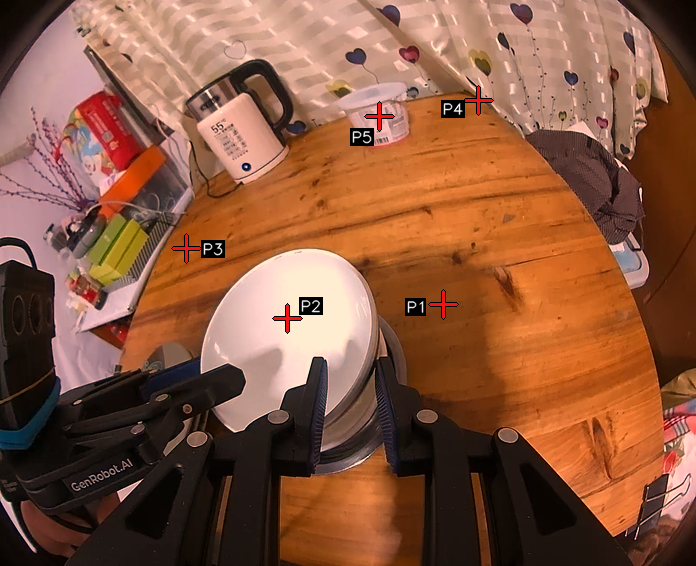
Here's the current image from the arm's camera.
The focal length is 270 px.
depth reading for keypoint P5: 334mm
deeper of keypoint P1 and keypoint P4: keypoint P4
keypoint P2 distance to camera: 177mm
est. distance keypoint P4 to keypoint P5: 273mm
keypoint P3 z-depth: 467mm
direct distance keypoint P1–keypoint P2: 125mm
